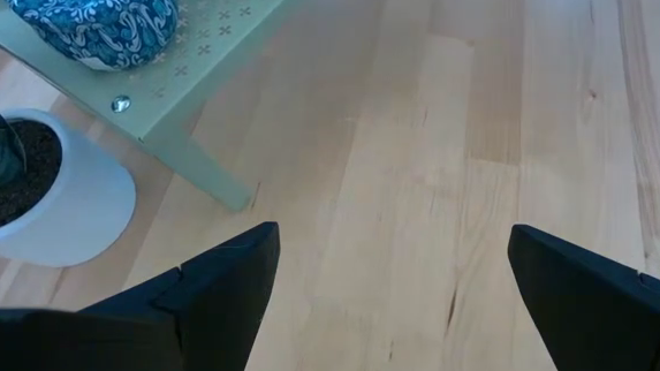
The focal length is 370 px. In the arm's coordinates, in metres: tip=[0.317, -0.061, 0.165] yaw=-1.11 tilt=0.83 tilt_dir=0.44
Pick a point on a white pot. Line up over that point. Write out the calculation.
White pot: at (71, 226)
Where the gripper would land: (370, 315)
Gap right in the image: about -0.200 m
Gap up in the image: about 0.050 m
Image right, in the arm's axes = (cos(yaw), sin(yaw)) = (cos(-1.11), sin(-1.11)) = (0.445, -0.896)
Image up, in the arm's axes = (-sin(yaw), cos(yaw)) = (0.896, 0.445)
Move = gap right * image right + gap up * image up = -0.200 * (0.445, -0.896) + 0.050 * (0.896, 0.445) = (-0.044, 0.201) m
Goal = tip + move = (0.317, -0.061) + (-0.044, 0.201) = (0.273, 0.140) m
Distance to move = sqrt((-0.044)^2 + 0.201^2) = 0.206 m
Lined up to begin with (within 0.02 m)? 0.206 >= 0.02, so no
